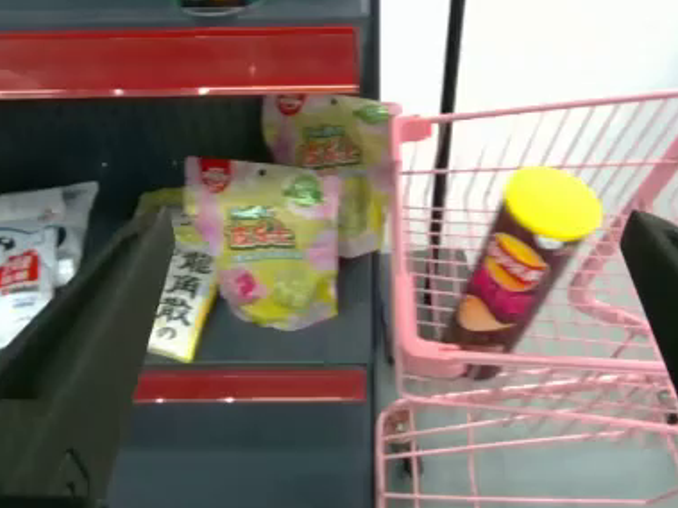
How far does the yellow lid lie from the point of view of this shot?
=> 419 millimetres.
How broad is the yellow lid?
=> 68 millimetres.
